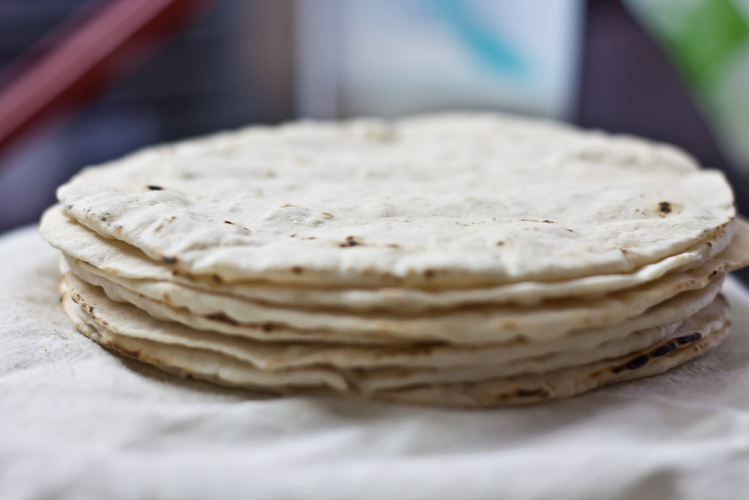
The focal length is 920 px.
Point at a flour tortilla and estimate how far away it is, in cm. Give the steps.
Position in the image: (354, 300)
Endpoints: (45, 237), (716, 252)
Apparent size = sqrt((716 - 45)^2 + (252 - 237)^2) = 671 px
Physical size ≈ 18.2 cm
Depth = focal length * physical size / apparent size = 920 * 18.2 / 671 = 25.0 cm
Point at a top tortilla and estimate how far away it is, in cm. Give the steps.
Position in the image: (404, 203)
Endpoints: (63, 203), (729, 203)
Apparent size = 729 - 63 = 666 px
Physical size ≈ 22.7 cm
Depth = focal length * physical size / apparent size = 920 * 22.7 / 666 = 31.4 cm
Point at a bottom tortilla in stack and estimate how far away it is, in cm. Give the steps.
Position in the image: (362, 382)
Endpoints: (79, 328), (717, 342)
Apparent size = sqrt((717 - 79)^2 + (342 - 328)^2) = 638 px
Physical size ≈ 18.4 cm
Depth = focal length * physical size / apparent size = 920 * 18.4 / 638 = 26.5 cm
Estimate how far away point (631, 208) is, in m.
0.31
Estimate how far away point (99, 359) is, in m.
0.28
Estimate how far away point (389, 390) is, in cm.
25.8
